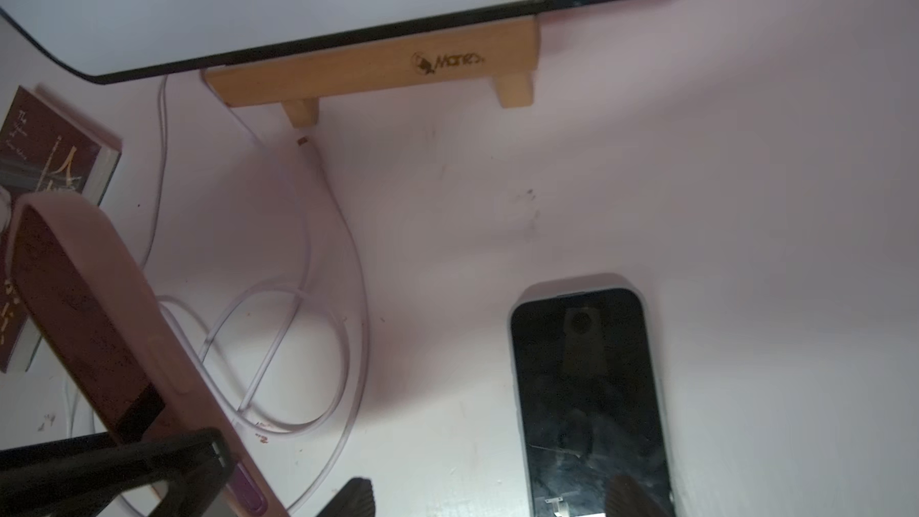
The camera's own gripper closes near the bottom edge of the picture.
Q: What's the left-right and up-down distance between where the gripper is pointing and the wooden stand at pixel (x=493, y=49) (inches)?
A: Right by 0.1 inches and up by 4.5 inches.
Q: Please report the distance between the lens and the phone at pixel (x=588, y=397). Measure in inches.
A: About 7.2 inches.
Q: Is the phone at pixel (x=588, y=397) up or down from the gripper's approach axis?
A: Down.
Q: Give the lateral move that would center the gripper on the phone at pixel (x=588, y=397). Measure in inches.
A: Right by 2.1 inches.
